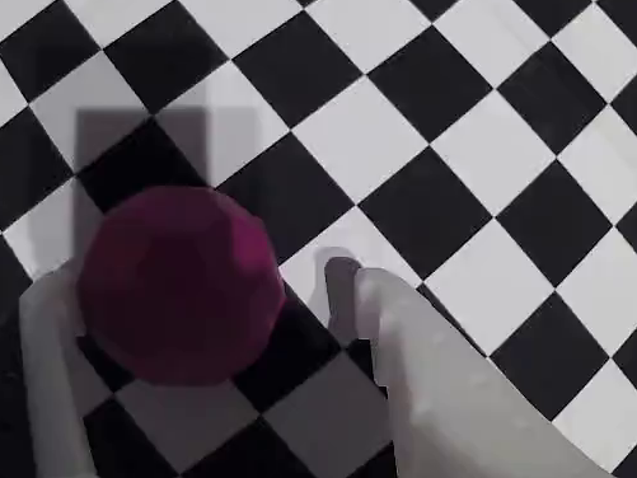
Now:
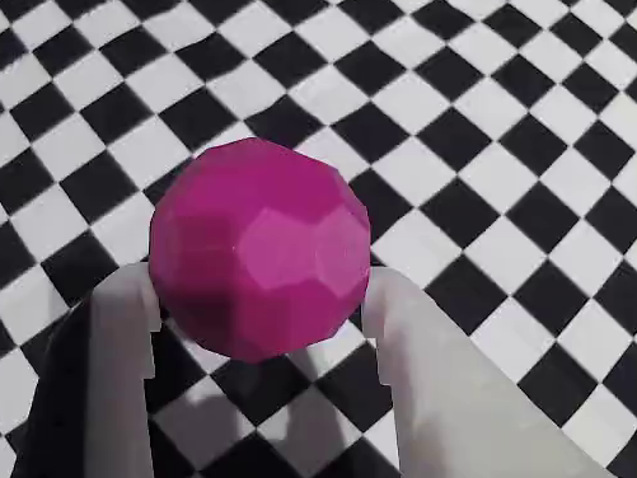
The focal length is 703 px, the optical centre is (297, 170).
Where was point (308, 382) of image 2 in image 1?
[349, 202]
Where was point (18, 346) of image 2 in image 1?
out of view
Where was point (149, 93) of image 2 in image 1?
out of view
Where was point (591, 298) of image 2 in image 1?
out of view
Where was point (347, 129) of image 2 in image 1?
out of view
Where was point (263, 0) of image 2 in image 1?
out of view
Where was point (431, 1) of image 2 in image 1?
out of view
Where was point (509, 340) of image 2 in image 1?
[608, 162]
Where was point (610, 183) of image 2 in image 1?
out of view
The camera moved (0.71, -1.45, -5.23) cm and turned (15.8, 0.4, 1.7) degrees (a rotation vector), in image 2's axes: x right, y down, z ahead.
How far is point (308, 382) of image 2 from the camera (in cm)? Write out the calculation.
Same point in image 1: (349, 202)
Lens distortion: too large to triangulate
Depth by eye ≈ 18.4 cm
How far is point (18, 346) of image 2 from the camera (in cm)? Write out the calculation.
Same point in image 1: out of view, so can't triangulate
Depth by eye ≈ 18.7 cm
